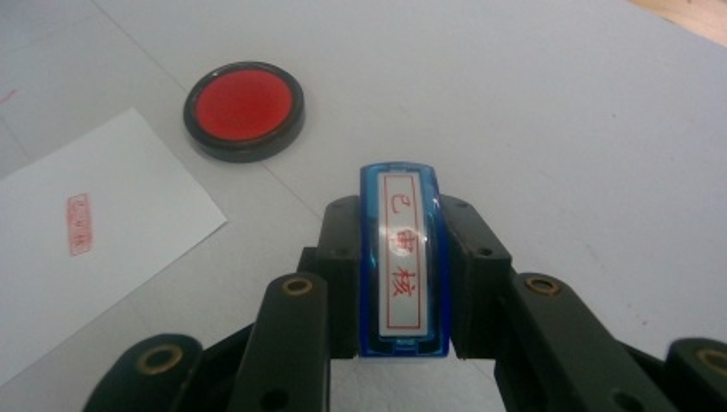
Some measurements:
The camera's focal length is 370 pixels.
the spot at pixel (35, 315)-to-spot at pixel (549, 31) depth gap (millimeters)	102
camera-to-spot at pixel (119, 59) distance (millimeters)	249
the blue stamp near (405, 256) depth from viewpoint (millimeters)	82
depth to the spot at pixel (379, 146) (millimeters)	217
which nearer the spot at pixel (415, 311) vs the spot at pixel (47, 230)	spot at pixel (415, 311)
